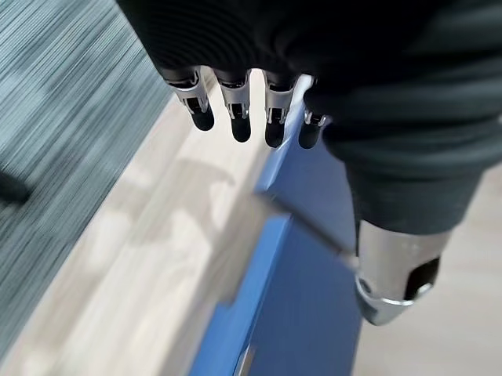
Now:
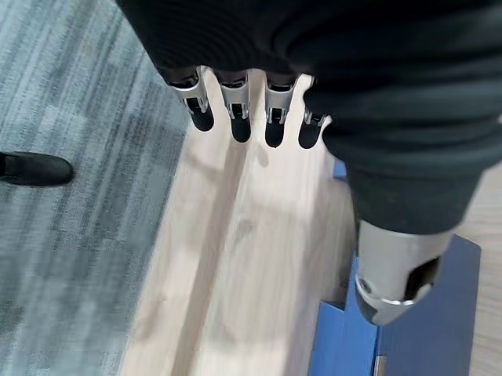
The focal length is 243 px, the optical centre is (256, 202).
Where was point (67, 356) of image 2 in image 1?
out of view
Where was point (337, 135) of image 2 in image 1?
on the gripper
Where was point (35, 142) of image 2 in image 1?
out of view
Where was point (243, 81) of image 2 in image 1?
on the gripper
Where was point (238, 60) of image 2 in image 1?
on the gripper
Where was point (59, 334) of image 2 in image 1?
out of view
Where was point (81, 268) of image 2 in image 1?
out of view
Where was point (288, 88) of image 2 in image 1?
on the gripper
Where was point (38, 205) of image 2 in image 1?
out of view
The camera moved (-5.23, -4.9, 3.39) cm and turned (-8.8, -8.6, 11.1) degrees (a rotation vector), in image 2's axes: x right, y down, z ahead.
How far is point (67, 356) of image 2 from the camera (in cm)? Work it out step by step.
Match in image 1: out of view, so can't triangulate
Depth by eye ≈ 50.2 cm
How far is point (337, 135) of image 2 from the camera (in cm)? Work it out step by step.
Match in image 1: it moves with the camera, so can't triangulate
Depth by eye ≈ 5.7 cm
